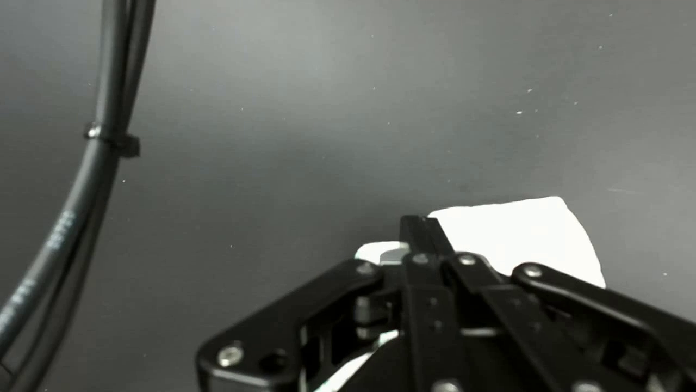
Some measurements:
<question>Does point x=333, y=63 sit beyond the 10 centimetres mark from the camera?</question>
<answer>Yes</answer>
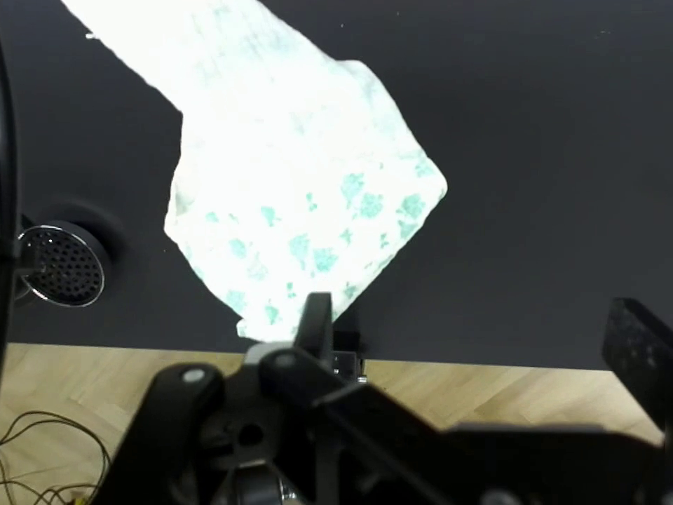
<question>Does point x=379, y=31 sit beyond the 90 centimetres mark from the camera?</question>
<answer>No</answer>
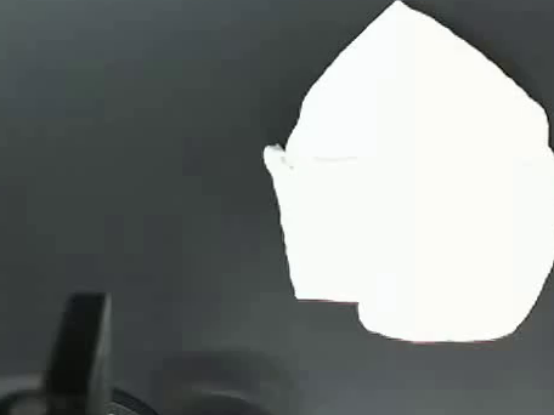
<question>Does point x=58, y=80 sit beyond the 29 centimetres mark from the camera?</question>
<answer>Yes</answer>
